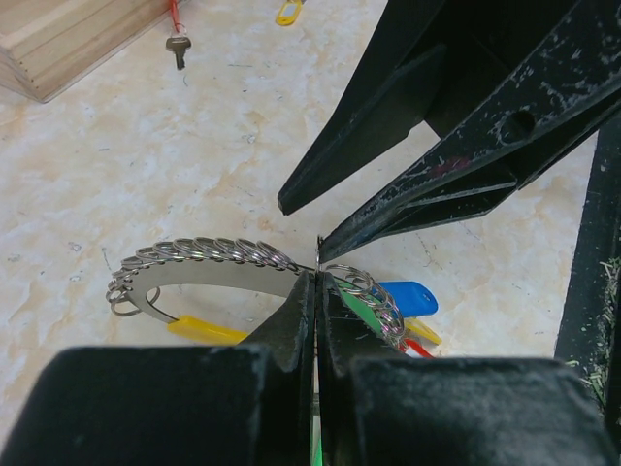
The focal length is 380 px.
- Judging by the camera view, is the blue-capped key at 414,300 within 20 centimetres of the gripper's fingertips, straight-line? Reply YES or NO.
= YES
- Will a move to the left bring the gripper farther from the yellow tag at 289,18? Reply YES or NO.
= NO
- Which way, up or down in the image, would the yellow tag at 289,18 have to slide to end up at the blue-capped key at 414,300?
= down
